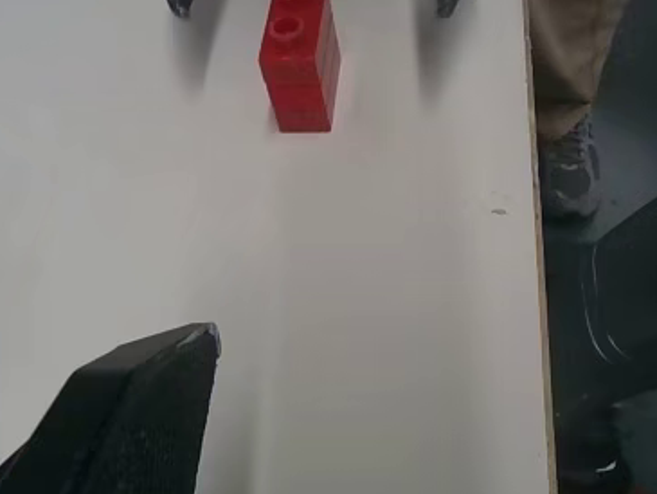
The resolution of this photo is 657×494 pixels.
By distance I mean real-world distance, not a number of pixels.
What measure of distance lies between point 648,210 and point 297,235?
0.886 ft

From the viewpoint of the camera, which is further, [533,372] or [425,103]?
[425,103]

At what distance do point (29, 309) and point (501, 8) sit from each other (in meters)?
0.159

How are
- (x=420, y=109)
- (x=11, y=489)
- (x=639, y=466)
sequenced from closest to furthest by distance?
1. (x=11, y=489)
2. (x=420, y=109)
3. (x=639, y=466)

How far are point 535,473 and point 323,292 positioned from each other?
6.5cm

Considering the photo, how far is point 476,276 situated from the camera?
0.169 metres

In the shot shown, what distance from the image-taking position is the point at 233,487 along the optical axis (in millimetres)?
152

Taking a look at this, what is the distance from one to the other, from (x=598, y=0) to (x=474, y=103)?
27.72 inches

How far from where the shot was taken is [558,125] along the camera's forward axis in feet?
3.225

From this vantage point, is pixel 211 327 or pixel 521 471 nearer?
pixel 211 327

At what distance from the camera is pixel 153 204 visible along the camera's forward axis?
0.195 metres

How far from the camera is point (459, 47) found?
0.209 m

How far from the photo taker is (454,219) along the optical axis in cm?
17.9

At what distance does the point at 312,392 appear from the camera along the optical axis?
16.0 centimetres

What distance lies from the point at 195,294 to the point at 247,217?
0.082ft

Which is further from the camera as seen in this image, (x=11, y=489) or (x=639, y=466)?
(x=639, y=466)

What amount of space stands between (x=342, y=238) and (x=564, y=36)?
30.23 inches

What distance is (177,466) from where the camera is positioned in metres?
0.085

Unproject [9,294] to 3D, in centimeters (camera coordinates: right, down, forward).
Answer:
(-8.0, 1.2, 18.6)

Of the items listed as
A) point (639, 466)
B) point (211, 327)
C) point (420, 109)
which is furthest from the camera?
point (639, 466)

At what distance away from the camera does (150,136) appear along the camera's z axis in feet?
0.683

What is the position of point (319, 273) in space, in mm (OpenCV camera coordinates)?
(-2, 7, 176)

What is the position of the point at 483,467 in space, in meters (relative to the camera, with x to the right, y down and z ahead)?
(0.033, 0.047, 0.145)
